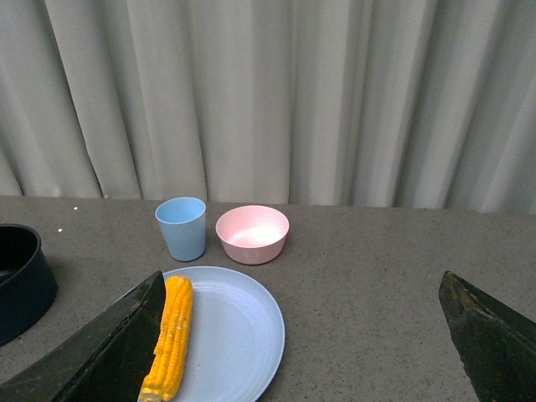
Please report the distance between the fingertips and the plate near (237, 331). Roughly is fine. It measures 35 cm.
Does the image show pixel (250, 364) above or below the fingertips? Pixel (250, 364) appears below the fingertips in the image.
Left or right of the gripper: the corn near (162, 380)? Left, judging by the image.
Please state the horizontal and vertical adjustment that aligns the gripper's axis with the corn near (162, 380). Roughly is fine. Shift 11 cm left and 24 cm down.
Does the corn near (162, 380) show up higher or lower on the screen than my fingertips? In the image, the corn near (162, 380) appears lower than the fingertips.
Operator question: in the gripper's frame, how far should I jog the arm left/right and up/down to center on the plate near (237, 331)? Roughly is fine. Go 5 cm left and 27 cm down.
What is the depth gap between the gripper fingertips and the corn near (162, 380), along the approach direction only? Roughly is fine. About 12 cm.
